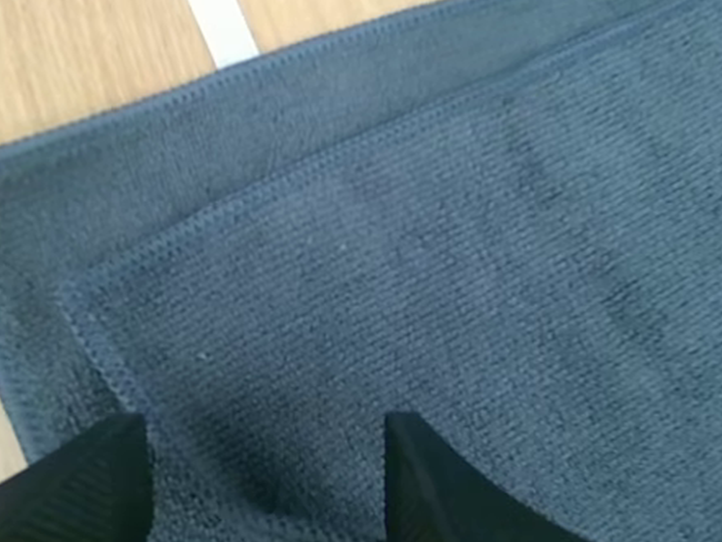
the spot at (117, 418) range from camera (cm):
11.1
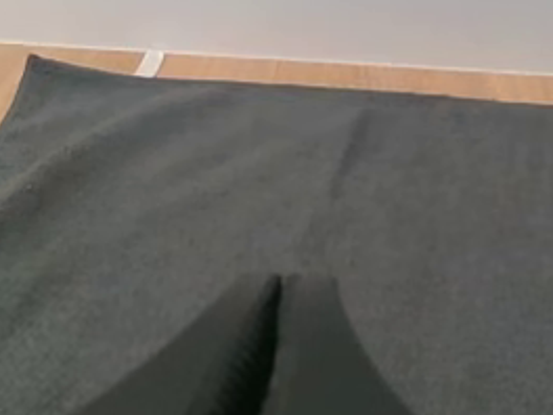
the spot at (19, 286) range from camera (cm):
33.3
